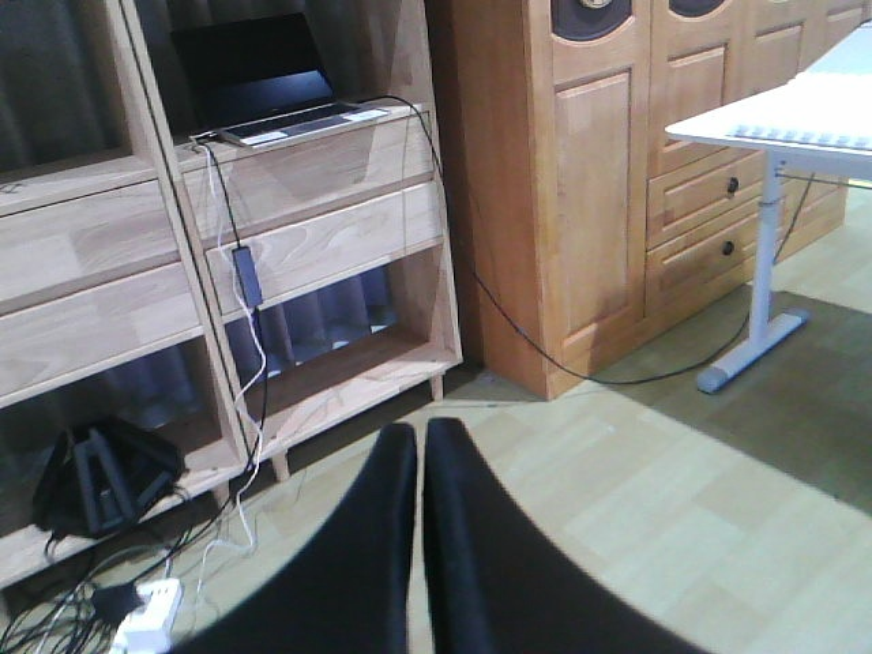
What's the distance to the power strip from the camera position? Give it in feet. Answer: 3.9 ft
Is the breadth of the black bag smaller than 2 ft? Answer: Yep
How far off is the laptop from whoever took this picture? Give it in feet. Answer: 4.7 ft
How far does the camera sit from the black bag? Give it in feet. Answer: 4.4 ft
